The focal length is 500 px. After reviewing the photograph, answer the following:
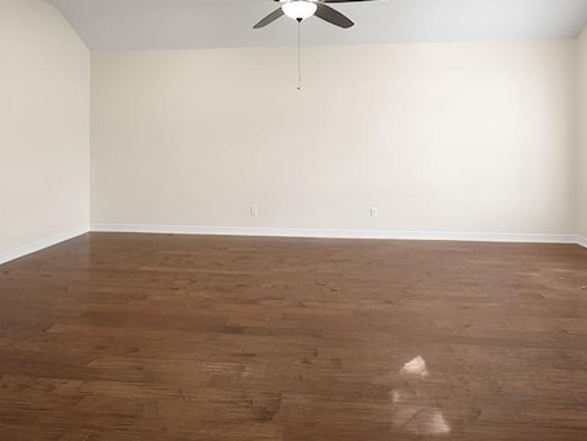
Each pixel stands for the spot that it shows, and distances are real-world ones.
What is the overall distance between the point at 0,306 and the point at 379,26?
5.79 meters

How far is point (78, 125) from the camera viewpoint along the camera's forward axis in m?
7.53

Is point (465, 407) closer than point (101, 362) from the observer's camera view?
Yes

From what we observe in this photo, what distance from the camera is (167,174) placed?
7.91 meters

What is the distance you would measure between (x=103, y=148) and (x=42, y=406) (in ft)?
20.5

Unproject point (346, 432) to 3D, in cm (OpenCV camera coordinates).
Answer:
(23, 92, 215)

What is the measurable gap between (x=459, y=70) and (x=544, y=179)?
2.03 meters

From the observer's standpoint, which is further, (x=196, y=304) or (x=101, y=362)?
(x=196, y=304)

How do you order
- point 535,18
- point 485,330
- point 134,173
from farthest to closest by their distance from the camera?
point 134,173
point 535,18
point 485,330

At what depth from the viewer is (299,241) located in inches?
287

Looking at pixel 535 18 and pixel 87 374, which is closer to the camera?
pixel 87 374

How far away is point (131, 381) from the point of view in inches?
104

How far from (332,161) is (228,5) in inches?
105

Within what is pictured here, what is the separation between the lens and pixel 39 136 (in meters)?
6.41

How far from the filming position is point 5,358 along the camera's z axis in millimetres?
2926

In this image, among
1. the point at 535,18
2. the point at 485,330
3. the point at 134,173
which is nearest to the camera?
the point at 485,330

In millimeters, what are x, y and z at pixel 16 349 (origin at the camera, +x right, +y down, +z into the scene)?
(-1738, 808, 3074)

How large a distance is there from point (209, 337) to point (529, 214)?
579cm

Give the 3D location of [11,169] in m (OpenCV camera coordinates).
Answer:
(-3.32, -0.60, 5.77)

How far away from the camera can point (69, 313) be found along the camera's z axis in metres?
3.83

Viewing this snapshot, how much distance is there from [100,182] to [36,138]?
1.70 m

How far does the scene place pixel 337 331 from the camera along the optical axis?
3.49 metres

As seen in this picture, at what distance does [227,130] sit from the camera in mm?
7795
